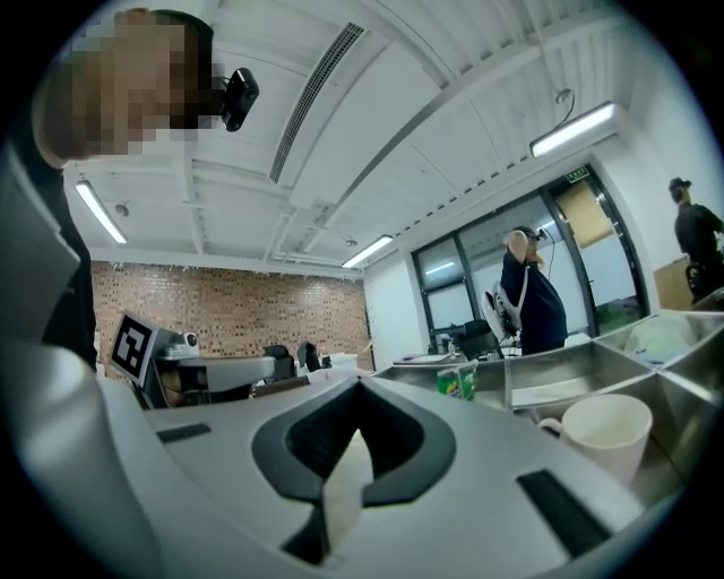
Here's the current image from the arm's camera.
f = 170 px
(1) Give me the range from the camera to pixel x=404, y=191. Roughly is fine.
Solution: 218 centimetres.
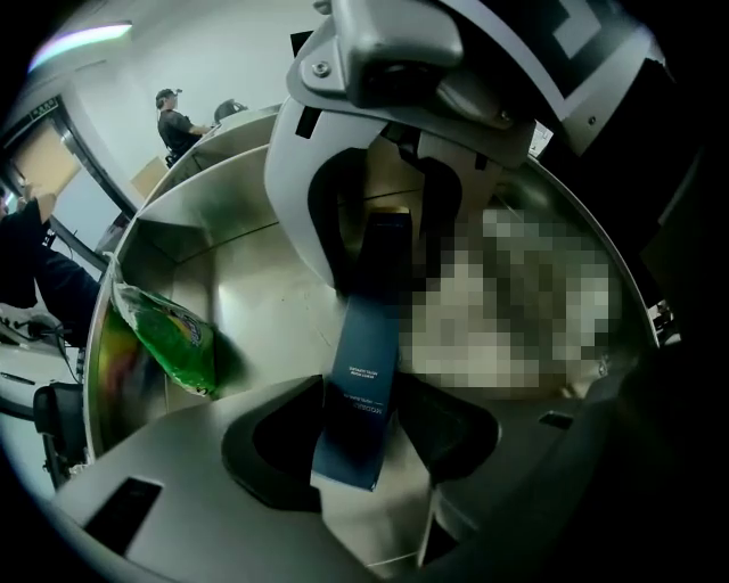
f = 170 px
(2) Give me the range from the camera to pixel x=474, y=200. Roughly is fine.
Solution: 8 centimetres.
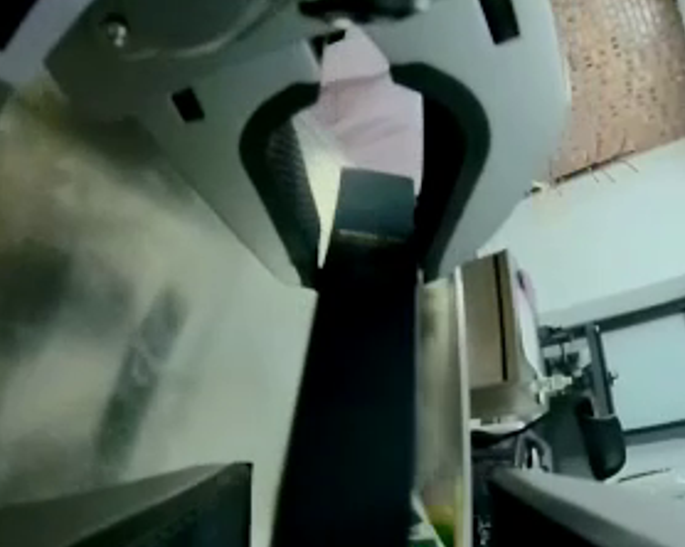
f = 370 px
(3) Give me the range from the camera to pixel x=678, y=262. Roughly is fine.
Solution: 191 centimetres.
